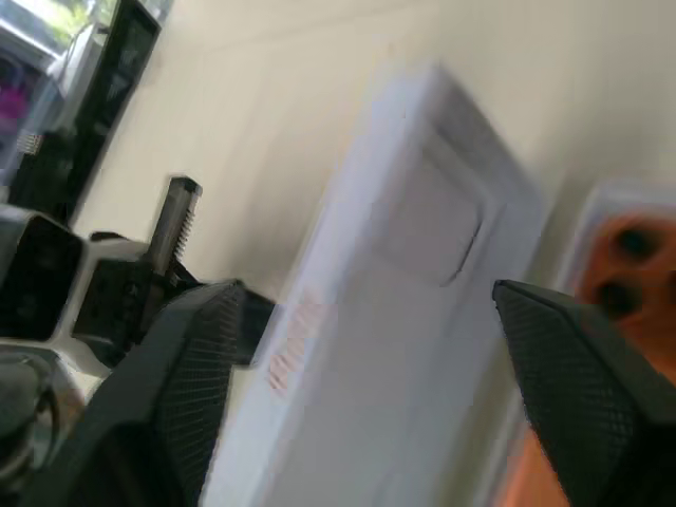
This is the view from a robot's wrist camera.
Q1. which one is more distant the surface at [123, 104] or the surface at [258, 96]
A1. the surface at [123, 104]

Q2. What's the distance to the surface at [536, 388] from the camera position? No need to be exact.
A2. 8 cm

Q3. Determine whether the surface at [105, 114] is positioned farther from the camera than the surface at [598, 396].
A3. yes

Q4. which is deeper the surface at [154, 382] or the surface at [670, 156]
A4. the surface at [670, 156]

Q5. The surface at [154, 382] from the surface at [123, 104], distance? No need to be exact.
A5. 80 cm

